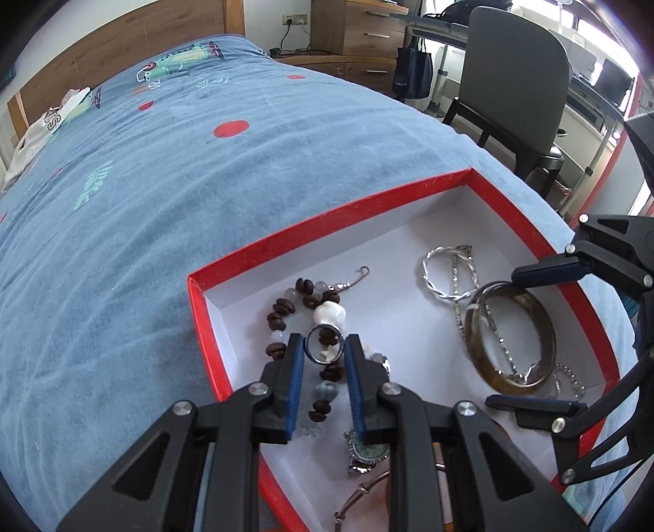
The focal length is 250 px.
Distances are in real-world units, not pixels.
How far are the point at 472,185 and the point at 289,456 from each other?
206mm

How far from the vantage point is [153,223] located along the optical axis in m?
0.161

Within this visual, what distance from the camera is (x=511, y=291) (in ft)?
0.432

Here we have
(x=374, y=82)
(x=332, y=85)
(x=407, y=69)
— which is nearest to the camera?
(x=332, y=85)

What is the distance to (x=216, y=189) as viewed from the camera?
0.597 feet

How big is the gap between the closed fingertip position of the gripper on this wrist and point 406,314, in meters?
0.047

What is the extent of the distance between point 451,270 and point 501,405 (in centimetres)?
8.9

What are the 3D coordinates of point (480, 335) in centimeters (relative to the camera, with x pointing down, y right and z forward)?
(3.3, 8.6, 11.6)

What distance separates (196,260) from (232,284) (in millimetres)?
45

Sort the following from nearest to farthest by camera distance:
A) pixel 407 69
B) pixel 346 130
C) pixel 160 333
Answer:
1. pixel 160 333
2. pixel 346 130
3. pixel 407 69

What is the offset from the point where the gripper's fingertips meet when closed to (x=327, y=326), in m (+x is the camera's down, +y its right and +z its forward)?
(-0.010, 0.002, -0.011)

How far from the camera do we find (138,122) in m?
0.307

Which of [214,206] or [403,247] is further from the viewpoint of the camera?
[214,206]

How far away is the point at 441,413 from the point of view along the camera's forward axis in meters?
0.068

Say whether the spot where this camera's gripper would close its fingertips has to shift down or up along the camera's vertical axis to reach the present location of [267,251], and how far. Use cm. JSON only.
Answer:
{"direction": "up", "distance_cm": 4.6}

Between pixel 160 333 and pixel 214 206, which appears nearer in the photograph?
pixel 160 333

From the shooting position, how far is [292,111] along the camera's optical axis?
10.85 inches

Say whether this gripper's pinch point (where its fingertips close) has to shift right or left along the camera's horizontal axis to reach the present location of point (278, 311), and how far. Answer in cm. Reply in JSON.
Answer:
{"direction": "left", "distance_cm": 2.3}

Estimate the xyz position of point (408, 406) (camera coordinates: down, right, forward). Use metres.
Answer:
(0.041, 0.027, 0.069)

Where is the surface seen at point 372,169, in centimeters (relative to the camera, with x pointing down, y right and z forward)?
(-8.9, 4.1, 19.5)

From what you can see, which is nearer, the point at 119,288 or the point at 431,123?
the point at 119,288

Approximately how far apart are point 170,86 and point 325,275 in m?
0.774

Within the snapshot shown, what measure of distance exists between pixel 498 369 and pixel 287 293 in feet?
0.404

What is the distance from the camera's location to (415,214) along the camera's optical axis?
15.7 centimetres

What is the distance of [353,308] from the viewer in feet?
0.434

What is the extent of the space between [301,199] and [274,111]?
0.198 meters

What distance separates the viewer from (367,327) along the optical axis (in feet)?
0.416
